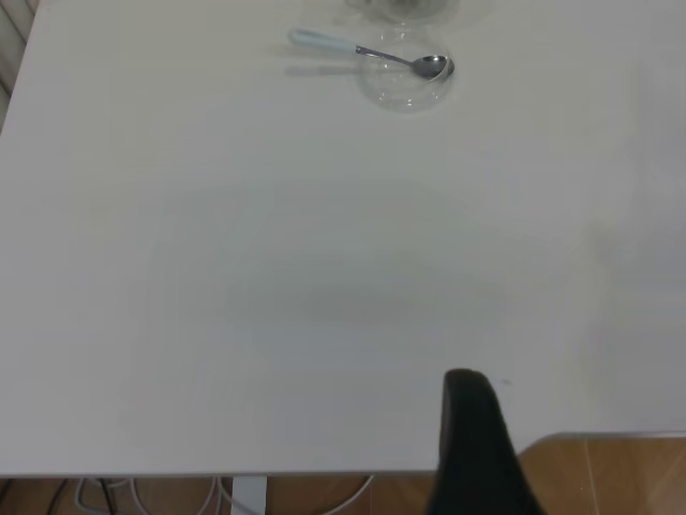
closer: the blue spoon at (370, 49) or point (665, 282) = Point (665, 282)
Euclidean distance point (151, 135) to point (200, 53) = 0.098 m
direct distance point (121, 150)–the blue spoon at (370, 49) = 0.238 m
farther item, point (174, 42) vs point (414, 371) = Point (174, 42)
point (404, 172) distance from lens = 0.547 m
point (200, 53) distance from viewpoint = 0.607 m
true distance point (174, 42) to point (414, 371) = 0.380 m
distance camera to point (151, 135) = 0.568 m
